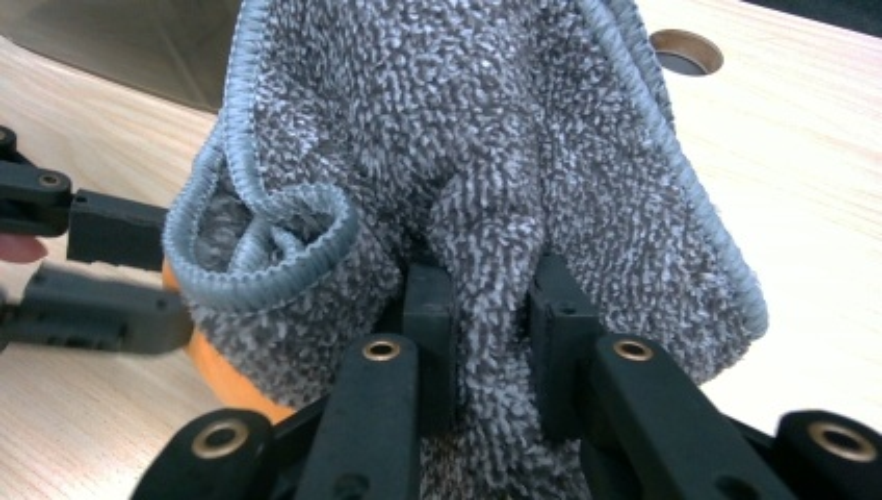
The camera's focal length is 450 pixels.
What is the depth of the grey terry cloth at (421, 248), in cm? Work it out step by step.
Real size ≈ 12.3 cm
Edge pixels: (167, 248), (735, 248)
Size in the image = 735 − 167 = 568 px
Depth = focal length × real size ÷ size in the image = 450 × 12.3 ÷ 568 = 9.7 cm
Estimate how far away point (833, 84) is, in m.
0.281
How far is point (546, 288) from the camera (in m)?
0.085
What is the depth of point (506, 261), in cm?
8.7
